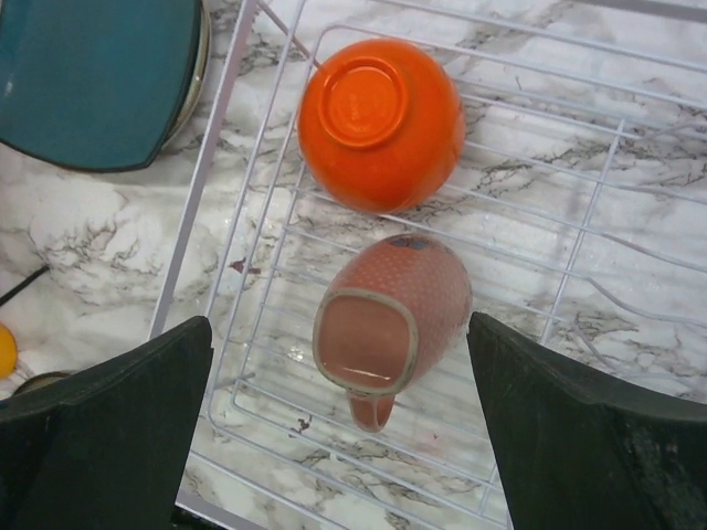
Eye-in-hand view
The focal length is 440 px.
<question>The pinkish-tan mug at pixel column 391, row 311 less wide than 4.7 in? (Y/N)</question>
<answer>Y</answer>
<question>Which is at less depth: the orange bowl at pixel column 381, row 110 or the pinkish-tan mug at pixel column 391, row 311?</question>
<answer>The closer one is the pinkish-tan mug.</answer>
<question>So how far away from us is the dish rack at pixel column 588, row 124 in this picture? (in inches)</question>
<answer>Roughly 10.6 in.</answer>
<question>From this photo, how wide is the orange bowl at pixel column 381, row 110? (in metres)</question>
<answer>The orange bowl at pixel column 381, row 110: about 0.099 m.</answer>
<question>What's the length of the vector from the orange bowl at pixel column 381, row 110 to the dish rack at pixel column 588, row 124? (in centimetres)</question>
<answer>Roughly 13.6 cm.</answer>
